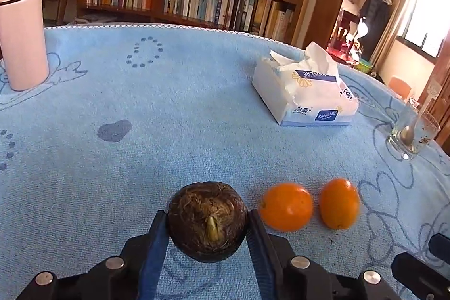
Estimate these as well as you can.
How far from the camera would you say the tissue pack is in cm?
25.2 centimetres
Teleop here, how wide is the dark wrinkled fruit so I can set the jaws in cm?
3.7 centimetres
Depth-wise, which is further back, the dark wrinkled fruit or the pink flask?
The pink flask
